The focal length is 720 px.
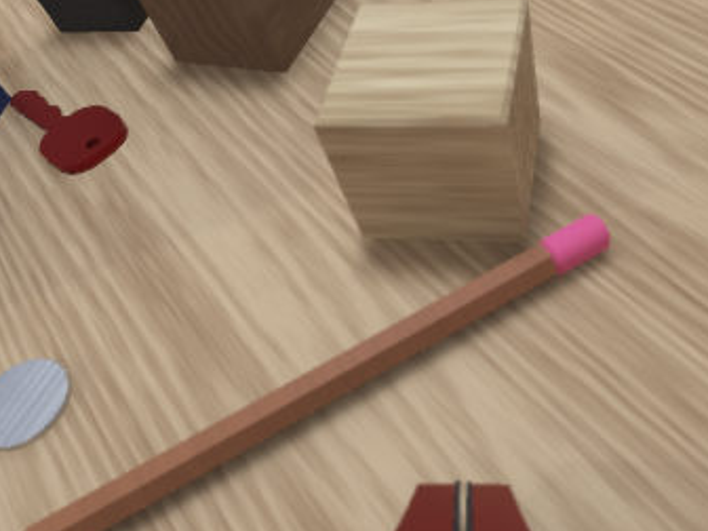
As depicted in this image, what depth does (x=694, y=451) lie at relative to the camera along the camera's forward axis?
12.6cm

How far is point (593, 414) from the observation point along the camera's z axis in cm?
13.6

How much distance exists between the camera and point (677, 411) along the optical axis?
0.430 ft

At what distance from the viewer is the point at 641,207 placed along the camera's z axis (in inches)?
6.31

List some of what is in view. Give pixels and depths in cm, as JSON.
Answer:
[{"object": "key", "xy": [72, 133], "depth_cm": 22.8}, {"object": "coin", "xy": [22, 405], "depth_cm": 17.5}, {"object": "block", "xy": [435, 121], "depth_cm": 13.9}, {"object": "pencil", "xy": [296, 399], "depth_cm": 14.8}]

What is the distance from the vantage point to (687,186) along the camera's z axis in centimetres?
16.0

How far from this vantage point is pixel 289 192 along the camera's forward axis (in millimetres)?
195

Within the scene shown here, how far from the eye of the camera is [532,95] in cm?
16.6
